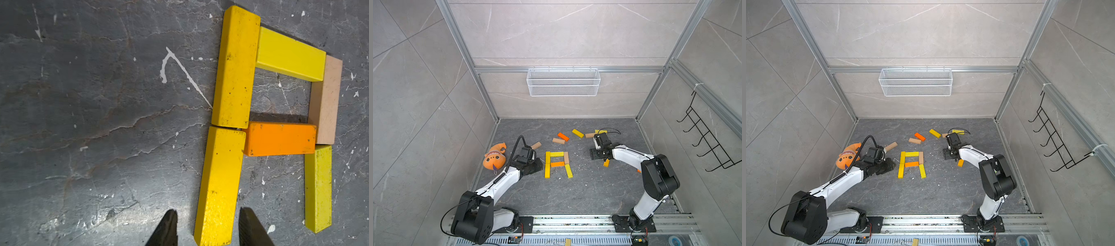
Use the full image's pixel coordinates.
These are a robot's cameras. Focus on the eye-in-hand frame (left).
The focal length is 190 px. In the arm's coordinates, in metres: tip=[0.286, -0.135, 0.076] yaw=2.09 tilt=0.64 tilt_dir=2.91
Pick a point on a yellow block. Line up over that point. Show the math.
Yellow block: pixel (220, 185)
Where the gripper would land: (172, 182)
Offset right in the image: about 0.035 m
Offset up in the image: about -0.004 m
Image right, in the arm's axes = (cos(yaw), sin(yaw)) = (cos(2.09), sin(2.09)) = (-0.496, 0.868)
Image up, in the arm's axes = (-sin(yaw), cos(yaw)) = (-0.868, -0.496)
Move = offset right * image right + offset up * image up = 0.035 * (-0.496, 0.868) + (-0.004) * (-0.868, -0.496) = (-0.014, 0.032) m
Target = tip + move = (0.286, -0.135) + (-0.014, 0.032) = (0.272, -0.103) m
Distance to move = sqrt((-0.014)^2 + 0.032^2) = 0.035 m
Lined up to begin with (within 0.02 m)? 0.035 >= 0.02, so no
